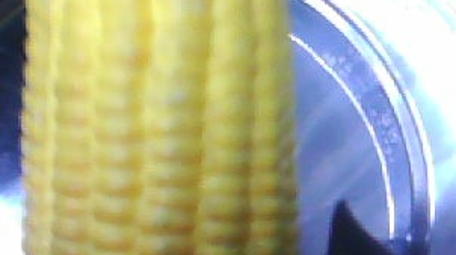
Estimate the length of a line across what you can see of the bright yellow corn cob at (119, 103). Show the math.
True size ~ 4.0 cm
Edges: (25, 103), (290, 105)
Apparent size = sqrt((290 - 25)**2 + (105 - 103)**2) = 265 px
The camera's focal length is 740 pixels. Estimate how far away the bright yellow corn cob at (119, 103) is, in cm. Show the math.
Distance = focal length * true size / apparent size = 740 * 4.0 / 265 = 11.2 cm
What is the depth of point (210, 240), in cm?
10.3
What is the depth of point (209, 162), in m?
0.102
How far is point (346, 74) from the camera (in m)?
0.189
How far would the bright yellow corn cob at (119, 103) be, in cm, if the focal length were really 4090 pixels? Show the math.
Distance = focal length * true size / apparent size = 4090 * 4.0 / 265 = 61.7 cm
